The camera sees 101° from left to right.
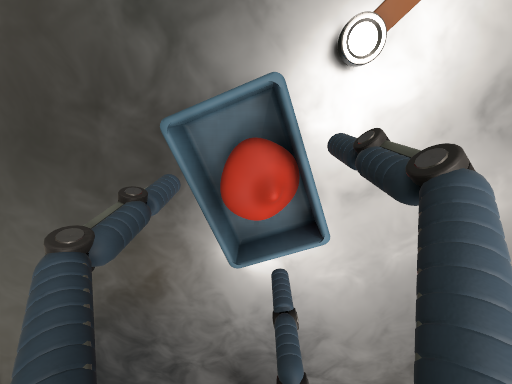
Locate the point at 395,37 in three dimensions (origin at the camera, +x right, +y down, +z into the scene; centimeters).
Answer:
(13.4, -14.8, 20.1)

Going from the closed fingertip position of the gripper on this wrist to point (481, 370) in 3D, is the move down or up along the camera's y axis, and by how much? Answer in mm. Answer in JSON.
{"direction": "down", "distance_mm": 16}

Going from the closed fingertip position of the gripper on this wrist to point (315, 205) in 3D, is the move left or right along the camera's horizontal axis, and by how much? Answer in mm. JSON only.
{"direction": "right", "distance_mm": 56}

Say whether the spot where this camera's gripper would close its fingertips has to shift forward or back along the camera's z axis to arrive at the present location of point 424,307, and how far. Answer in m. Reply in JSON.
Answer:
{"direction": "back", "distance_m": 0.124}

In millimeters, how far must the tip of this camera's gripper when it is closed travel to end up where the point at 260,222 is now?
107

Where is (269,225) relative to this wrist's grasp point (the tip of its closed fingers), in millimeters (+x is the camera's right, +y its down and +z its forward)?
(13, 31, 105)

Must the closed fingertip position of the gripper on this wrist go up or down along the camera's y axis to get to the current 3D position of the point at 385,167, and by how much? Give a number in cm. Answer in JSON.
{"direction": "up", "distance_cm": 2.1}

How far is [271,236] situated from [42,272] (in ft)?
0.734

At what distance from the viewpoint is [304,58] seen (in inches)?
8.25

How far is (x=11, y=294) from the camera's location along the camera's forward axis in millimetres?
345

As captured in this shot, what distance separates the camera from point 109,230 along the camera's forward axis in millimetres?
90

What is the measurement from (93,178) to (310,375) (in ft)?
1.619

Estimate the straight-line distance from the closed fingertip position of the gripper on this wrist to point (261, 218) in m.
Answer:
0.063

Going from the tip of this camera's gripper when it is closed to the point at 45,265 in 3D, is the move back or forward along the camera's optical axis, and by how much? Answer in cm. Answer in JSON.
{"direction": "back", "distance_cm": 9.6}

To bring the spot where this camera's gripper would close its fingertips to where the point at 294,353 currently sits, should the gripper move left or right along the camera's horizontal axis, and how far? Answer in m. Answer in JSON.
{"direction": "right", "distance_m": 0.019}

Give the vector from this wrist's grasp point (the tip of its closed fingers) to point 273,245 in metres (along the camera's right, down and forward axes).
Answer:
(0.016, 0.052, 0.085)

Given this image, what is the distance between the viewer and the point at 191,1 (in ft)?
0.644

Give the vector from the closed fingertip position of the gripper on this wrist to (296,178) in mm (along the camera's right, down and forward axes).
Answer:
(38, -26, 56)

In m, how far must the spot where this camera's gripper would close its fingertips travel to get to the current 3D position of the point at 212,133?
0.113

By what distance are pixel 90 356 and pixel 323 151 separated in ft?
0.790
